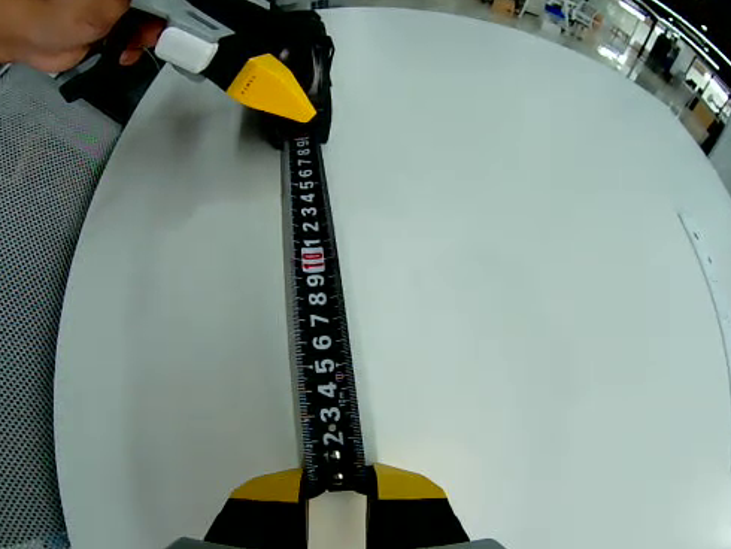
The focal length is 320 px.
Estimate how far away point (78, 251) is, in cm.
16.8
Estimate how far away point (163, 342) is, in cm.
14.4
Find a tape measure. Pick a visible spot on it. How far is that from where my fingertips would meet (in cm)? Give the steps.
Where the fingertips would meet: pixel (349, 454), depth ~ 12.5 cm
Tape measure: pixel (324, 378), depth ~ 12.0 cm
Forward = object depth - fingertip depth = 12.0 - 12.5 = -0.5 cm
Right of the fingertips ~ -1.0 cm
Down from the fingertips ~ -3.6 cm
Distance = sqrt(forward**2 + right**2 + down**2) = sqrt((-0.5)**2 + (-1.0)**2 + (-3.6)**2) = 3.8 cm
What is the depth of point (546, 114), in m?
0.196
